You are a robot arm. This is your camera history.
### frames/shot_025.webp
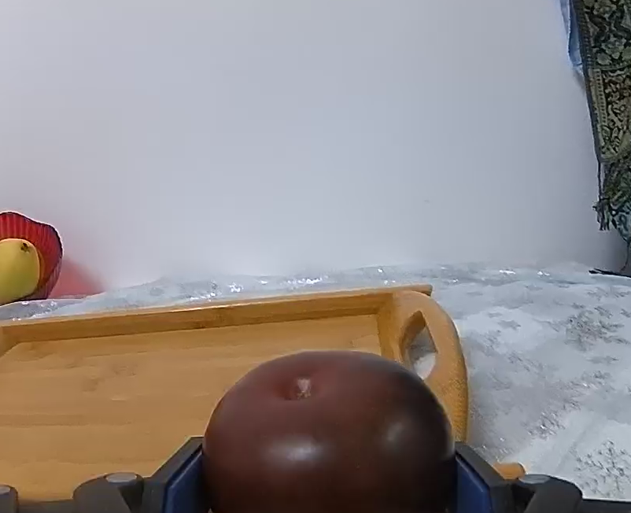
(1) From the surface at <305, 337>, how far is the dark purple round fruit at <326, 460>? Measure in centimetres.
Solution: Approximately 29 cm
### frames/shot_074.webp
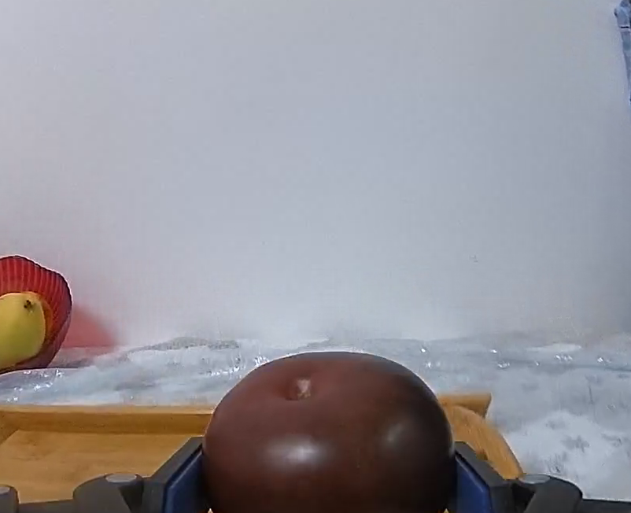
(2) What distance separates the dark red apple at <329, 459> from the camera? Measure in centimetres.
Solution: Approximately 11 cm
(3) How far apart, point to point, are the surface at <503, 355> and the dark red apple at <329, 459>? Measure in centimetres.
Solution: Approximately 45 cm
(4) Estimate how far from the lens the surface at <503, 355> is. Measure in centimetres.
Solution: Approximately 53 cm
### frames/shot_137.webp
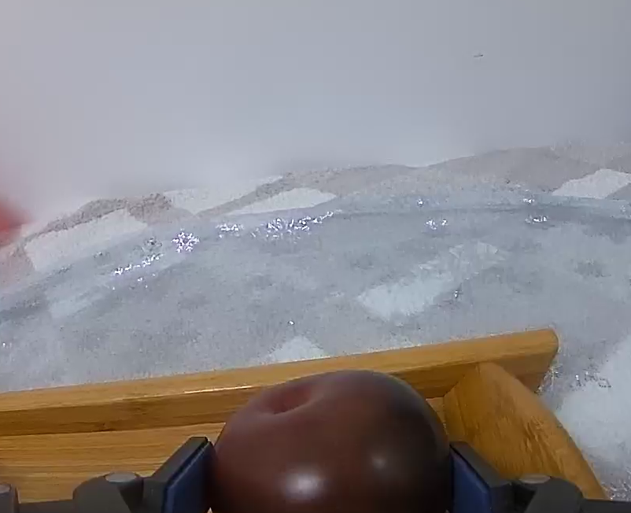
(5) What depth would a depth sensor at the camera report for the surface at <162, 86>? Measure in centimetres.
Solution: Approximately 49 cm
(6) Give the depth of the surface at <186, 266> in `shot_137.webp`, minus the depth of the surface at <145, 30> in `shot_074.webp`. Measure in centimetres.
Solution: -31 cm
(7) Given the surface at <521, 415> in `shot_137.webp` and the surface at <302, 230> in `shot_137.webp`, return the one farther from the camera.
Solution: The surface at <302, 230> in `shot_137.webp`
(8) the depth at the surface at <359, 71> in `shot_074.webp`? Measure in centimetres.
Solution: Approximately 65 cm
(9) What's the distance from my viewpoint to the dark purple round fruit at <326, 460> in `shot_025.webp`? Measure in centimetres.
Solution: Approximately 11 cm
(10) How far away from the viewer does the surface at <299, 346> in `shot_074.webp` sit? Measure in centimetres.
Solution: Approximately 66 cm
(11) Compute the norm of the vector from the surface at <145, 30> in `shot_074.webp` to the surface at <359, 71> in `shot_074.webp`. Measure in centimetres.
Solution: Approximately 27 cm
